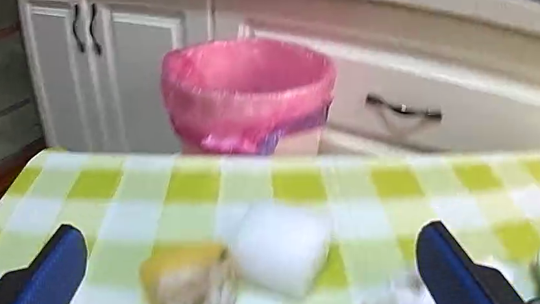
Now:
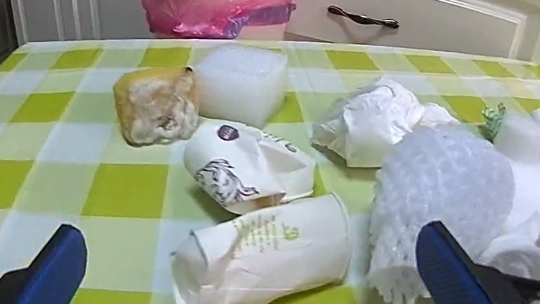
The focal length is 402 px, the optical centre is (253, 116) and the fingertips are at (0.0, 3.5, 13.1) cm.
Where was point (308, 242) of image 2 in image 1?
out of view
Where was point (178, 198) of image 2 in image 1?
out of view
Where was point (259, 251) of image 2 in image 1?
out of view
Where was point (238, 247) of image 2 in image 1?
out of view
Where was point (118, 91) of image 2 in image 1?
[146, 275]
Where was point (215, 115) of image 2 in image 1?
[253, 283]
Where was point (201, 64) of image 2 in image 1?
[238, 235]
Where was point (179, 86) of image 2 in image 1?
[213, 273]
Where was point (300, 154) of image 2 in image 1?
out of view
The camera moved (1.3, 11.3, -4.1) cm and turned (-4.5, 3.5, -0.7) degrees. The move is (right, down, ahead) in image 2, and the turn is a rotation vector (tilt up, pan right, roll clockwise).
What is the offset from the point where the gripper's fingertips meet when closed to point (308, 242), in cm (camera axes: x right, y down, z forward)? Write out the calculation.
Match in image 1: out of view, so can't triangulate
Estimated depth ~ 20.0 cm
Right of the camera ~ 2.9 cm
Down from the camera ~ 6.6 cm
From the fingertips = (right, down, depth) - fingertips = (2.9, 6.6, 20.0) - (0.0, 3.5, 13.1) = (2.9, 3.1, 6.9) cm
Between the fingers? no
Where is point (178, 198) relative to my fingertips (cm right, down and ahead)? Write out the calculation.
Match in image 1: out of view, so can't triangulate
Estimated depth ~ 27.0 cm
Right of the camera ~ -5.2 cm
Down from the camera ~ 5.7 cm
From the fingertips = (right, down, depth) - fingertips = (-5.2, 5.7, 27.0) - (0.0, 3.5, 13.1) = (-5.2, 2.2, 13.9) cm
Between the fingers? no
